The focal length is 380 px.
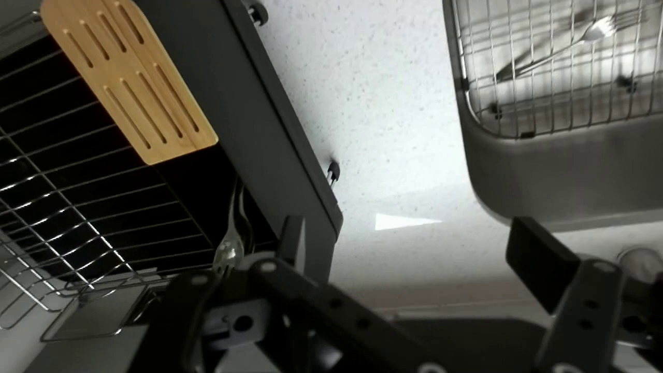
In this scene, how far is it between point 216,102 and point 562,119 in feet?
1.881

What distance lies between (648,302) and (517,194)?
48.0cm

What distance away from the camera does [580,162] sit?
573 millimetres

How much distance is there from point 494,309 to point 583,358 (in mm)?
562

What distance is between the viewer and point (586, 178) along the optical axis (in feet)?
1.800

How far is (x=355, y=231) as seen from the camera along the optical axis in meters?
0.536

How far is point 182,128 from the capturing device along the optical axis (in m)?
0.244

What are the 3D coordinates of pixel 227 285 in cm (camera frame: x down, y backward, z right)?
(2.9, -11.2, -3.2)

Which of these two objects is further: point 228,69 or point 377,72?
point 377,72

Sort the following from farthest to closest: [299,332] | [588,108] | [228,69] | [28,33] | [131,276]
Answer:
[588,108] > [131,276] > [28,33] > [228,69] > [299,332]

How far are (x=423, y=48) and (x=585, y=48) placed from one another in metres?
0.332

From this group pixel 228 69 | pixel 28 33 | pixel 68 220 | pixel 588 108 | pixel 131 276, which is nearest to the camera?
pixel 228 69

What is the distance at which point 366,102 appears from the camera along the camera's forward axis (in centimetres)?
41.9

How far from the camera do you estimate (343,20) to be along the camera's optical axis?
374mm

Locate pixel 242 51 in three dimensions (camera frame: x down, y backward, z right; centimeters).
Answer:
(-11.3, -31.3, -7.6)

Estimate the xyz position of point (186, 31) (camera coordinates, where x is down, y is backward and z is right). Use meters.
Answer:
(-0.101, -0.245, -0.095)

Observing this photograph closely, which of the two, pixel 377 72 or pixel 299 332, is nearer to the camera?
pixel 299 332

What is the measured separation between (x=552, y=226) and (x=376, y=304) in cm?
28.9

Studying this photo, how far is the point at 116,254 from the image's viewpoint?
50.7cm

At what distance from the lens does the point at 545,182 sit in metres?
0.566

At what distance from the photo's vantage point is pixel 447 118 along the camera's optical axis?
1.365 ft

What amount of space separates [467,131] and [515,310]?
0.939 ft
